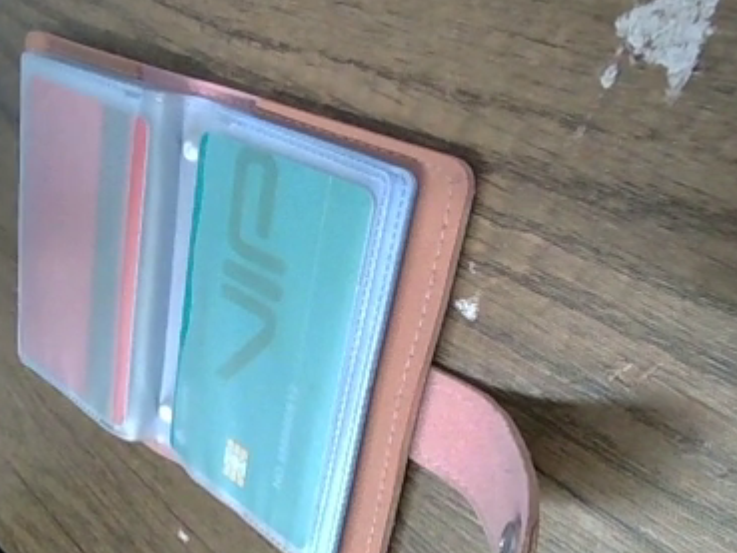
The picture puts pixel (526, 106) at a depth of 13.9cm.
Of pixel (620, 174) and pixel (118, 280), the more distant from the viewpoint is pixel (118, 280).
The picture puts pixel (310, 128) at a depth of 16.9cm.
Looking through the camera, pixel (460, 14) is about 14.5cm away.
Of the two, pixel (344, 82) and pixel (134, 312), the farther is pixel (134, 312).
